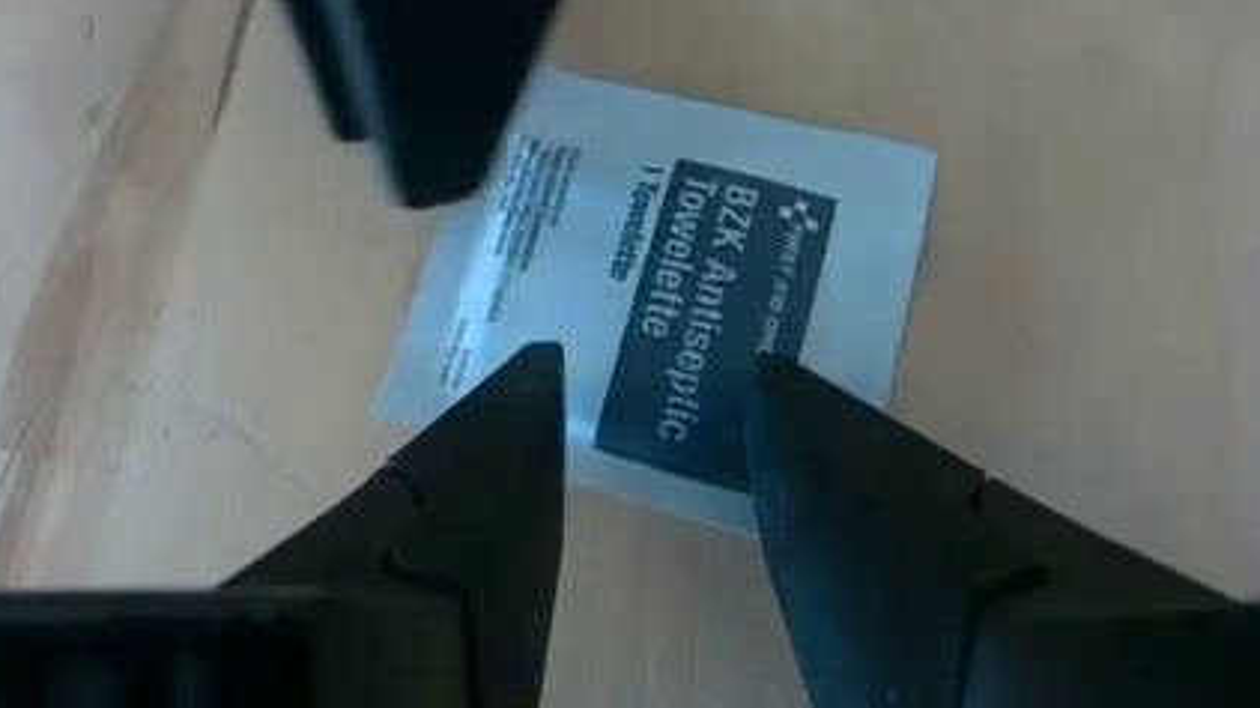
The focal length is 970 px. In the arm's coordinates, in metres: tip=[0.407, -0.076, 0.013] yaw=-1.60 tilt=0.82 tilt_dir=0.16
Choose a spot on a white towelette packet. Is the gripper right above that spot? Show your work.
White towelette packet: at (664, 291)
Spot straight below the gripper: (655, 400)
Gap right in the picture ≈ 0.002 m
Gap up in the picture ≈ 0.013 m
Picture right, in the arm's axes = (cos(yaw), sin(yaw)) = (cos(-1.60), sin(-1.60)) = (-0.029, -1.000)
Picture up, in the arm's axes = (-sin(yaw), cos(yaw)) = (1.000, -0.029)
Move = gap right × picture right + gap up × picture up = 0.002 × (-0.029, -1.000) + 0.013 × (1.000, -0.029) = (0.013, -0.002) m
New position = tip + move = (0.407, -0.076) + (0.013, -0.002) = (0.420, -0.078) m
Length of the move = √(0.013² + (-0.002)²) = 0.013 m
Lined up (within 0.02 m)? 0.013 < 0.02, so yes
